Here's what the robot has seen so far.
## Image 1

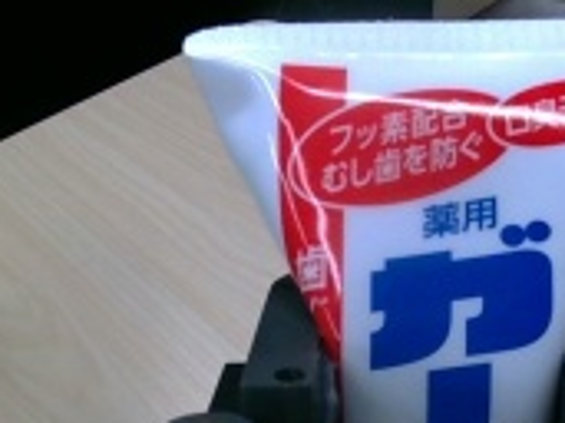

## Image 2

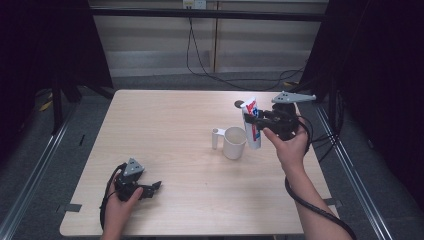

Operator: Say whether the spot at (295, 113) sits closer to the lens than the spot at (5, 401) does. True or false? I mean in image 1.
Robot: True.
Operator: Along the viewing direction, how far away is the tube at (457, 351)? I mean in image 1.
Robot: Close to 0.079 m.
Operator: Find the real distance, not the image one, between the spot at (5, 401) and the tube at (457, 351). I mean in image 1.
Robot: roughly 0.363 m
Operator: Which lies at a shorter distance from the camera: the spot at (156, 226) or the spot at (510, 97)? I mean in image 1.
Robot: The spot at (510, 97) is closer.
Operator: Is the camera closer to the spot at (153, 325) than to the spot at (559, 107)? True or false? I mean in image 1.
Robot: False.
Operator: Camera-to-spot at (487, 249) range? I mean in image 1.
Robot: That's 0.076 m.
